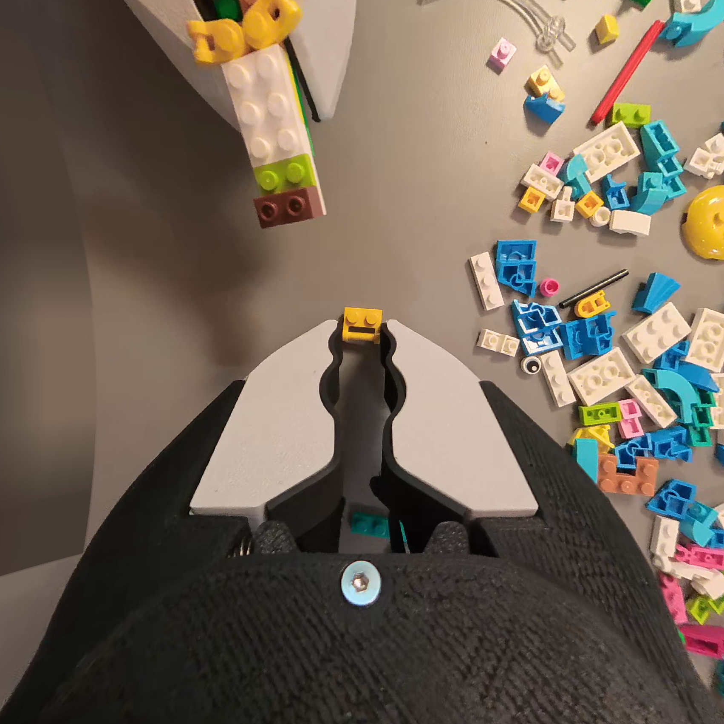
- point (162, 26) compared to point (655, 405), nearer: Point (162, 26).
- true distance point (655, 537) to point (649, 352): 82 millimetres.
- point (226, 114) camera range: 99 millimetres.
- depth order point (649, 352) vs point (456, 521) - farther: Point (649, 352).
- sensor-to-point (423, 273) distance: 149 millimetres.
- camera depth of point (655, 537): 155 millimetres.
